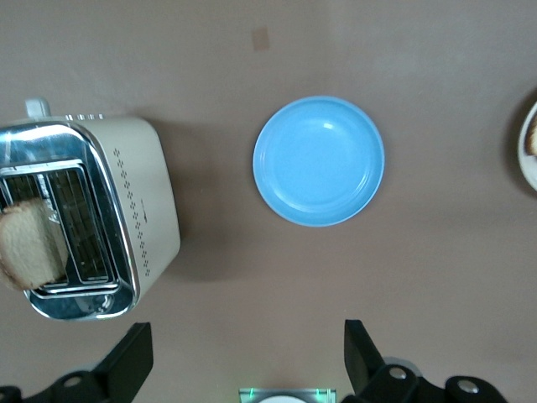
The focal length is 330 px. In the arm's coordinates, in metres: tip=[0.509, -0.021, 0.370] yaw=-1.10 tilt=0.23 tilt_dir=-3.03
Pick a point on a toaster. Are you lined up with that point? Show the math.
Toaster: at (96, 167)
Going straight down, the gripper lands at: (282, 174)
Gap right in the picture: about -0.197 m
Gap up in the picture: about 0.047 m
Picture right, in the arm's axes = (cos(yaw), sin(yaw)) = (cos(-1.10), sin(-1.10)) = (0.454, -0.891)
Picture up, in the arm's axes = (-sin(yaw), cos(yaw)) = (0.891, 0.454)
Move = gap right * picture right + gap up * picture up = -0.197 * (0.454, -0.891) + 0.047 * (0.891, 0.454) = (-0.048, 0.197) m
New position = tip + move = (0.509, -0.021) + (-0.048, 0.197) = (0.461, 0.176) m
Distance to move = sqrt((-0.048)^2 + 0.197^2) = 0.203 m
Lined up (within 0.02 m)? 0.203 >= 0.02, so no
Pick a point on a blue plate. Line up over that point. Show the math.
Blue plate: at (320, 149)
Going straight down, the gripper lands at: (282, 174)
Gap right in the picture: about 0.058 m
Gap up in the picture: about 0.040 m
Picture right, in the arm's axes = (cos(yaw), sin(yaw)) = (cos(-1.10), sin(-1.10)) = (0.454, -0.891)
Picture up, in the arm's axes = (-sin(yaw), cos(yaw)) = (0.891, 0.454)
Move = gap right * picture right + gap up * picture up = 0.058 * (0.454, -0.891) + 0.040 * (0.891, 0.454) = (0.062, -0.034) m
New position = tip + move = (0.509, -0.021) + (0.062, -0.034) = (0.571, -0.055) m
Distance to move = sqrt(0.062^2 + (-0.034)^2) = 0.071 m
Already lined up (within 0.02 m)? 0.071 >= 0.02, so no
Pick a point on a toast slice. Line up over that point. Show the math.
Toast slice: at (34, 253)
Going straight down, the gripper lands at: (282, 174)
Gap right in the picture: about -0.281 m
Gap up in the picture: about -0.051 m
Picture right, in the arm's axes = (cos(yaw), sin(yaw)) = (cos(-1.10), sin(-1.10)) = (0.454, -0.891)
Picture up, in the arm's axes = (-sin(yaw), cos(yaw)) = (0.891, 0.454)
Move = gap right * picture right + gap up * picture up = -0.281 * (0.454, -0.891) + (-0.051) * (0.891, 0.454) = (-0.173, 0.227) m
New position = tip + move = (0.509, -0.021) + (-0.173, 0.227) = (0.336, 0.206) m
Distance to move = sqrt((-0.173)^2 + 0.227^2) = 0.285 m
Already lined up (within 0.02 m)? 0.285 >= 0.02, so no
